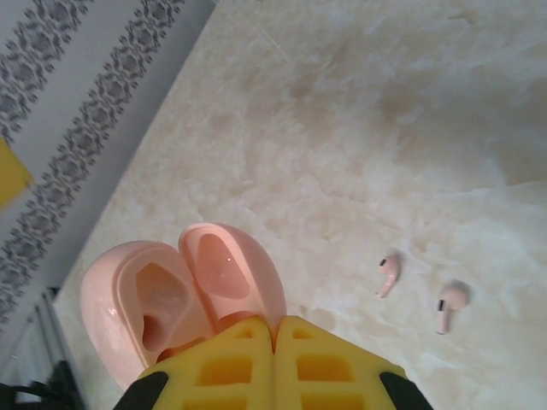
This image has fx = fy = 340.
Which is nearest the camera out of the open pink charging case near (185, 285) and the pale stone-look table near (385, 127)? Use a full sentence.
In this photo, of the open pink charging case near (185, 285) and the pale stone-look table near (385, 127), the one closer to the camera is the open pink charging case.

Which is nearest the camera out of the pink earbuds near (390, 275) and pixel (147, 72)? Use a full sentence.
In this photo, of the pink earbuds near (390, 275) and pixel (147, 72), the one closer to the camera is the pink earbuds near (390, 275).

Which is nearest the camera out of pixel (213, 179) and pixel (500, 285)? Use a full sentence.
In this photo, of pixel (213, 179) and pixel (500, 285), the one closer to the camera is pixel (500, 285).

Which is nearest the camera out of pixel (261, 173) and pixel (152, 208)? Use a full sentence.
In this photo, of pixel (261, 173) and pixel (152, 208), the one closer to the camera is pixel (261, 173).

Which is nearest the camera out of pixel (32, 387) and pixel (325, 139)? Use a full sentence.
In this photo, of pixel (32, 387) and pixel (325, 139), the one closer to the camera is pixel (325, 139).

Now find how far pixel (147, 72) is from pixel (261, 173). In m, please. Use a full sentence.
Taking depth into account, pixel (261, 173) and pixel (147, 72) are 0.446 m apart.

Could you tell me how far apart the pink earbuds near (390, 275) and the pale stone-look table near (385, 127) really are, in m? Use a full sentence.
Taking depth into account, the pink earbuds near (390, 275) and the pale stone-look table near (385, 127) are 0.143 m apart.

Please give distance of pixel (152, 208) from the open pink charging case near (185, 285). In m, please. Use a full sentence.
The distance from pixel (152, 208) to the open pink charging case near (185, 285) is 0.477 m.

